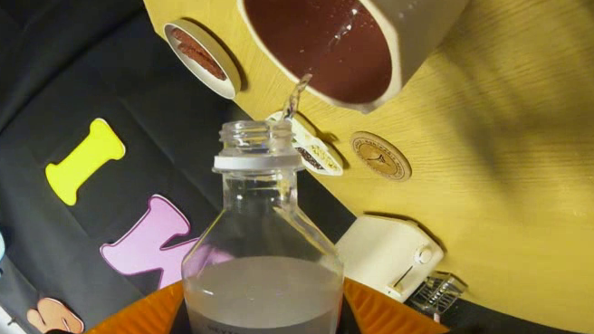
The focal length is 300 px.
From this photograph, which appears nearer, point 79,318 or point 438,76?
point 438,76

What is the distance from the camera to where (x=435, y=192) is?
38.7 centimetres

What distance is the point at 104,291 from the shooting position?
2.254 feet

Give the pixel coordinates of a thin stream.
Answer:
[297,93]

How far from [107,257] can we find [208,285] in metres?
0.839

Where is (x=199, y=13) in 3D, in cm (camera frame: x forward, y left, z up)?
(42.6, 16.2, 30.4)

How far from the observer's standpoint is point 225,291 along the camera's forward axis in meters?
0.092

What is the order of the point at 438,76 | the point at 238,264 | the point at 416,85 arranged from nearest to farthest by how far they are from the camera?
the point at 238,264
the point at 438,76
the point at 416,85

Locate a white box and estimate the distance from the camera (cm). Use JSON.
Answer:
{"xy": [388, 253], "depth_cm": 44.7}

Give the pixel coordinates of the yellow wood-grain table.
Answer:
(542, 165)

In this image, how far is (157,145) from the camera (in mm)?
759

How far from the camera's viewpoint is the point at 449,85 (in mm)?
229

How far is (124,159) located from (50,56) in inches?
20.19

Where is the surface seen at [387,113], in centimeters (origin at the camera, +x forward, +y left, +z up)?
(33.4, -10.7, 7.1)

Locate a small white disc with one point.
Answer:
[316,148]

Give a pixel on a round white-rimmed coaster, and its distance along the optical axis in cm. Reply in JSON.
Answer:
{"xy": [199, 58], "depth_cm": 56.1}

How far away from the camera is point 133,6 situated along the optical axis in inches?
30.19

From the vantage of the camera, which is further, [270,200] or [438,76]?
[438,76]

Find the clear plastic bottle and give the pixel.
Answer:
(262, 291)

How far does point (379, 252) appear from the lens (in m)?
0.458

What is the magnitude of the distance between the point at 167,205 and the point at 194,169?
0.447 feet

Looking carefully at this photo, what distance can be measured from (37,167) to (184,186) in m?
0.546

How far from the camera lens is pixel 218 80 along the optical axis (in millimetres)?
614
